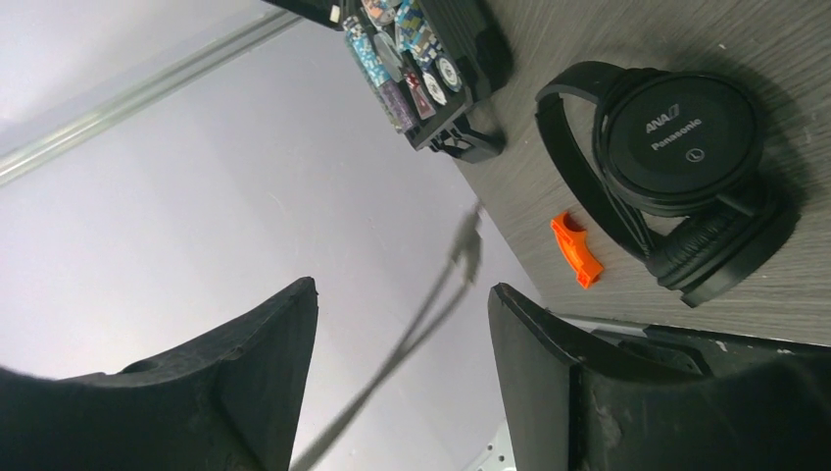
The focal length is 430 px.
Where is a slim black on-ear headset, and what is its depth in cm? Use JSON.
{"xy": [676, 134], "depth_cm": 20.1}
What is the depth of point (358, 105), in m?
0.808
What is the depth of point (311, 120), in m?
0.801
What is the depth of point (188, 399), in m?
0.063
